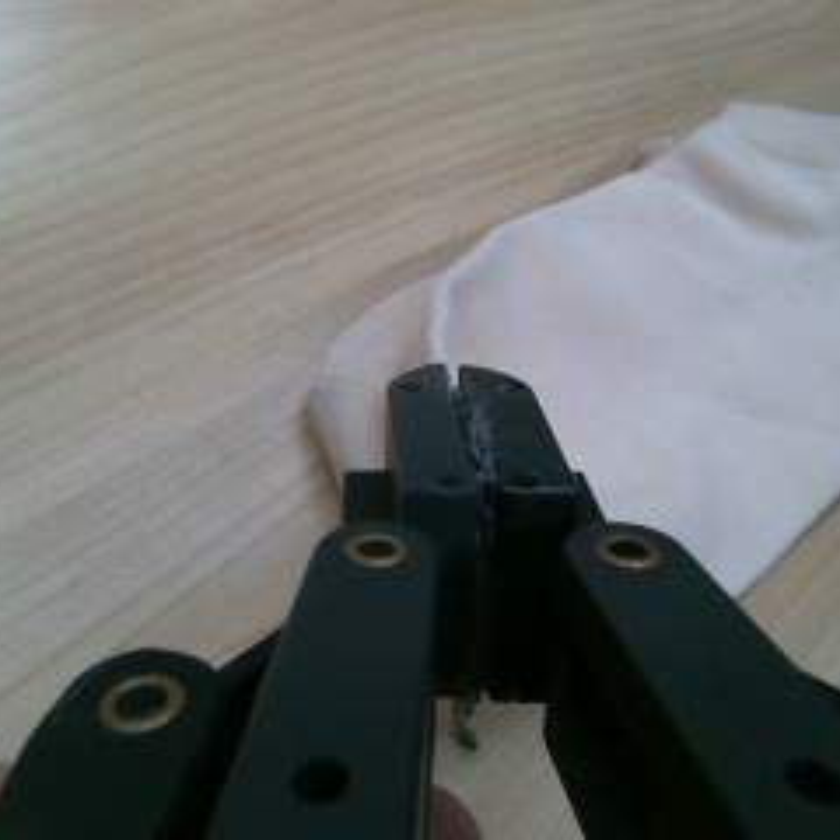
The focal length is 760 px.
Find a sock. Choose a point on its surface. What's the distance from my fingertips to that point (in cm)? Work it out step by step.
Where the fingertips would meet: pixel (447, 463), depth: about 11.2 cm
Sock: pixel (740, 313), depth: about 17.5 cm
Forward = object depth - fingertip depth = 17.5 - 11.2 = 6.3 cm
Right of the fingertips: about 7.4 cm
Down from the fingertips: about -3.1 cm
Distance = sqrt(forward^2 + right^2 + down^2) = sqrt(6.3^2 + 7.4^2 + (-3.1)^2) = 10.2 cm
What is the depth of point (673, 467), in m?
0.146
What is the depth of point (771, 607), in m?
0.144
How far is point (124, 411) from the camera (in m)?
0.128
